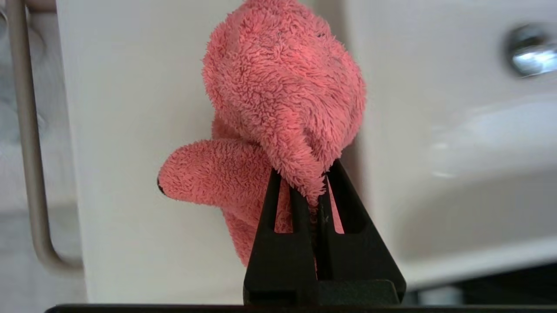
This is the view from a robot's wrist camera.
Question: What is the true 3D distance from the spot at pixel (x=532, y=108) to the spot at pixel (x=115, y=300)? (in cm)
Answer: 53.6

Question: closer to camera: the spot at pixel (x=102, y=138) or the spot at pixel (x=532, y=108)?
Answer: spot at pixel (x=102, y=138)

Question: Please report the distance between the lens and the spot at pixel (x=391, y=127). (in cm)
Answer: 33.4

